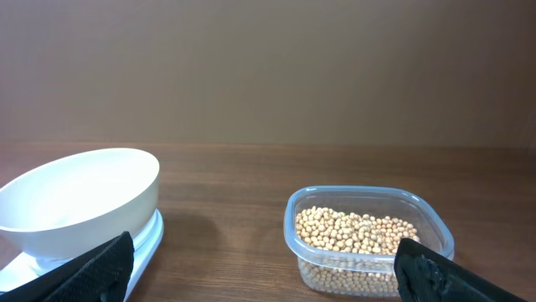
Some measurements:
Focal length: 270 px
Tell me the horizontal and vertical moves to align the end effector with the scale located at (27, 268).
Answer: left: 26.6 cm and down: 17.2 cm
How far forward along the tool axis does the bowl located at (85, 198) sit relative to the gripper's fingertips?
Answer: 23.0 cm
Which side would I find the bowl located at (85, 198) on relative to my fingers, left or right?
Answer: left
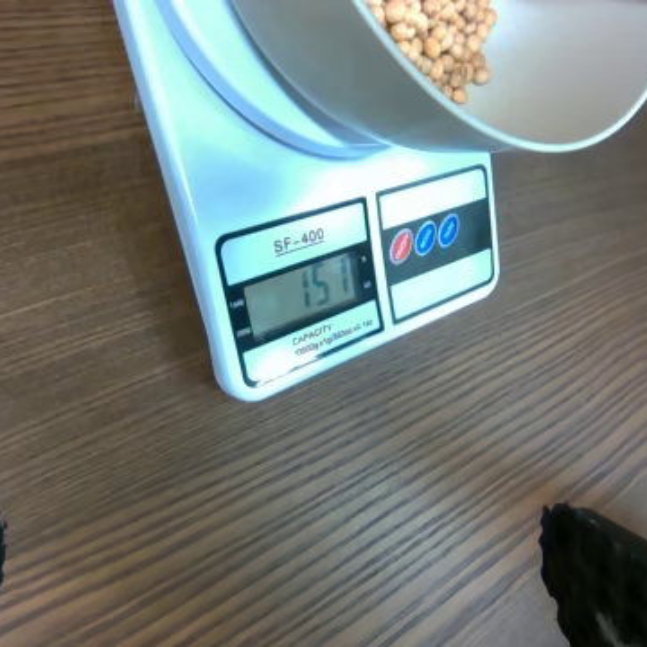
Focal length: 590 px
Tell me the horizontal and vertical moves to align the end effector with the bowl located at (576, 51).
Answer: right: 10.1 cm and up: 6.9 cm
How far forward along the tool axis does the scale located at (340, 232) sit relative to the gripper's fingertips?
Answer: 14.2 cm
Which side would I find the scale on relative to my fingers, left or right?
Answer: right
